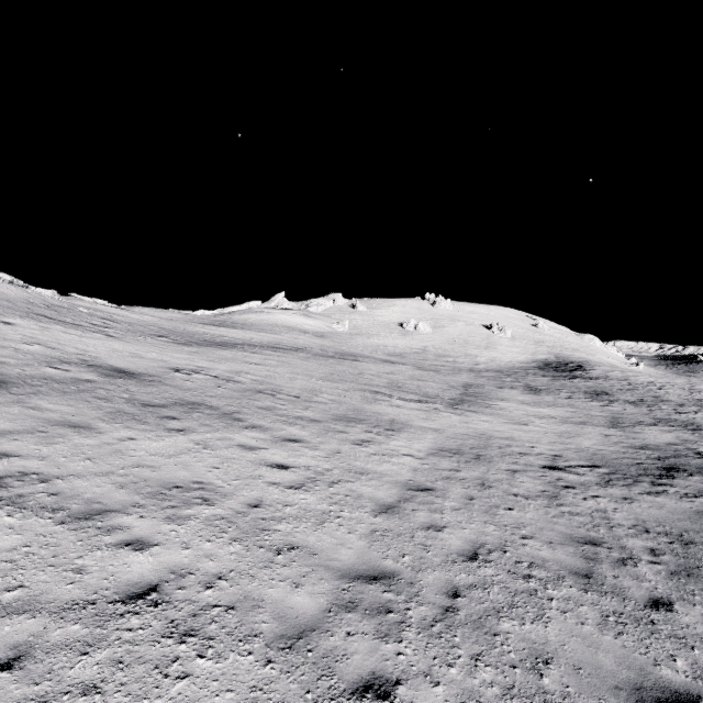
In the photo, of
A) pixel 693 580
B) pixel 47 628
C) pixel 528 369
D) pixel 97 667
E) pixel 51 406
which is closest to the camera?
pixel 97 667

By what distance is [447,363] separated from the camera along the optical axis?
61344 mm

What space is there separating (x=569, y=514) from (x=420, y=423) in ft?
25.6

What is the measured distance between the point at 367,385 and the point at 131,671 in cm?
2027

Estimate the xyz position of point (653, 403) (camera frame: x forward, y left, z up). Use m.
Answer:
(33.22, -28.50, -4.93)

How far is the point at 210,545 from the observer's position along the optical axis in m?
6.02

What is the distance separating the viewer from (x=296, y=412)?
14.4 metres

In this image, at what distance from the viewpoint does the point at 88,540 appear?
554cm

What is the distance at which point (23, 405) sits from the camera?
9.59 meters

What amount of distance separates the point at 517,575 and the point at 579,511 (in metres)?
4.66

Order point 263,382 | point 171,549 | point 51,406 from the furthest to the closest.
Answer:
point 263,382 → point 51,406 → point 171,549

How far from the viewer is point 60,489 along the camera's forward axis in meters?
6.61

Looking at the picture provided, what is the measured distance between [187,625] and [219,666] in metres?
0.72

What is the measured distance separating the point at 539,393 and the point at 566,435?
16.6 meters

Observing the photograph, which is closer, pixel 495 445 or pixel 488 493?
pixel 488 493

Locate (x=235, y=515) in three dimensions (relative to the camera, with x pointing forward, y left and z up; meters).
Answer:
(6.98, 2.30, -3.26)

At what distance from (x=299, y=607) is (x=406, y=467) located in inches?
263

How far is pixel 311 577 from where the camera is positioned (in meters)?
5.79

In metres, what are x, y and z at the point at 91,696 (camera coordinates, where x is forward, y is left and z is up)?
(3.53, 2.61, -3.46)

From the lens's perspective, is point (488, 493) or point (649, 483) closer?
point (488, 493)

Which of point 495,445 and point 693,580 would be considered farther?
point 495,445

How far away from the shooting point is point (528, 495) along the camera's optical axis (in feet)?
34.5

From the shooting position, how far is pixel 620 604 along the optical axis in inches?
247
